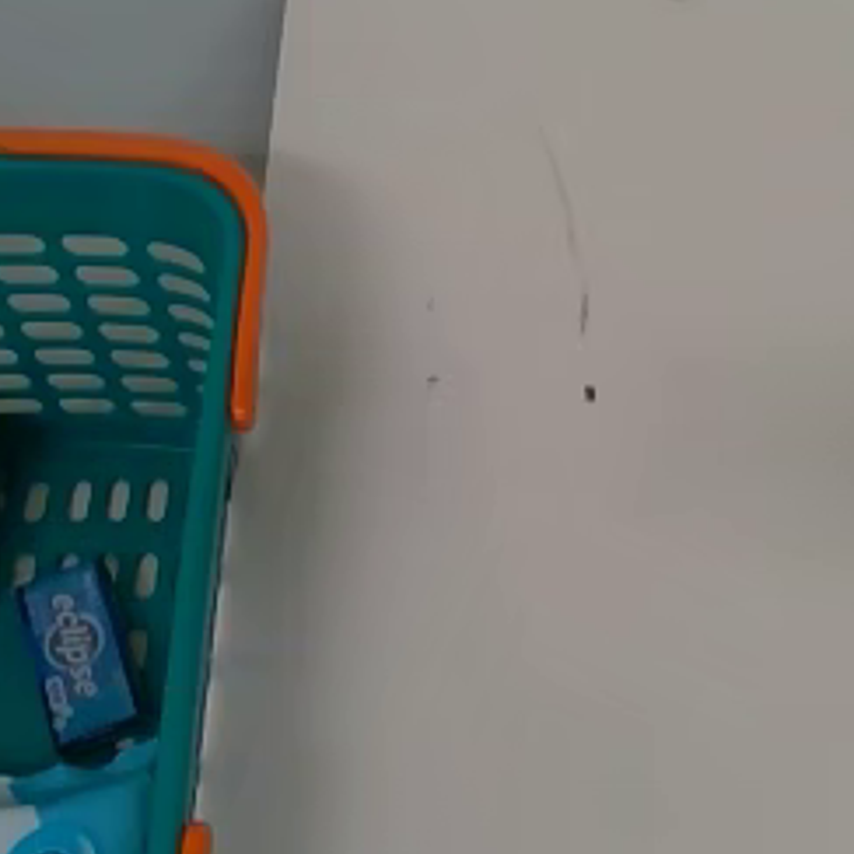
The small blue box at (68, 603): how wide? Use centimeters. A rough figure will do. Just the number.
4
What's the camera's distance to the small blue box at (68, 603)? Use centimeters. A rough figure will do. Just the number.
58
